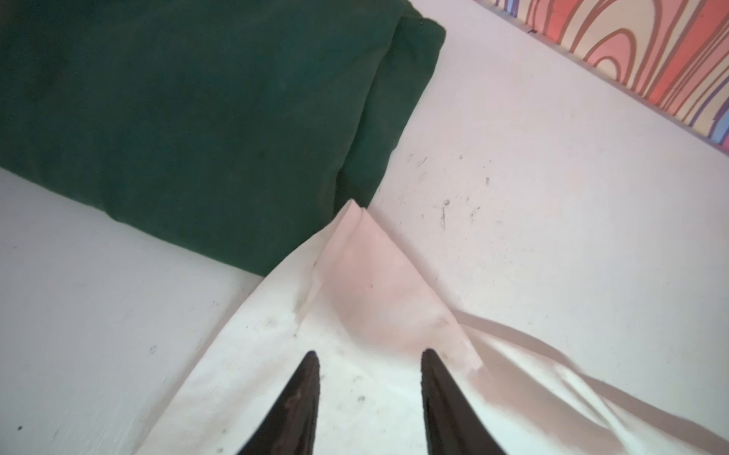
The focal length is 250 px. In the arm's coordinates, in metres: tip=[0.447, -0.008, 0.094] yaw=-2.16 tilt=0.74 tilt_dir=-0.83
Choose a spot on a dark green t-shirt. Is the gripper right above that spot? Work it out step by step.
Dark green t-shirt: at (189, 118)
Where the gripper would land: (340, 338)
Offset right in the image ≈ -0.089 m
Offset up in the image ≈ 0.111 m
Image right, in the arm's axes = (cos(yaw), sin(yaw)) = (cos(-2.16), sin(-2.16)) = (-0.556, -0.831)
Image up, in the arm's axes = (-sin(yaw), cos(yaw)) = (0.831, -0.556)
Move = offset right · image right + offset up · image up = -0.089 · (-0.556, -0.831) + 0.111 · (0.831, -0.556) = (0.142, 0.012) m
Goal = tip + move = (0.447, -0.008) + (0.142, 0.012) = (0.589, 0.004) m
Length of the move = √(0.142² + 0.012²) = 0.143 m
Lined up (within 0.02 m)? 0.143 ≥ 0.02, so no
